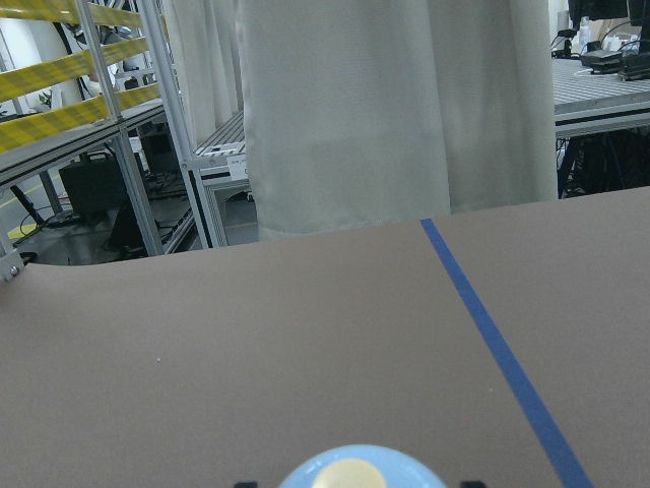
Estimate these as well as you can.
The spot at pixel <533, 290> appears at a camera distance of 12.2 inches.
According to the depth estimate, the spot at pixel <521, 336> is 10.6 inches from the camera.
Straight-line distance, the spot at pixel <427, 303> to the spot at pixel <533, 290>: 2.7 inches.
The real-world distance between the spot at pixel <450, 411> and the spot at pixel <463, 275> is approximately 5.4 inches.
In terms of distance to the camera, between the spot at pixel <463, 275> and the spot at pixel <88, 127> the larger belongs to the spot at pixel <88, 127>.
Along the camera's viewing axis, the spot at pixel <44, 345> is 13.7 inches out.
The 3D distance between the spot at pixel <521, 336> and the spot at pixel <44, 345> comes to 13.0 inches.
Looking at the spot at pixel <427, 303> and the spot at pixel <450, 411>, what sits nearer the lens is the spot at pixel <450, 411>.
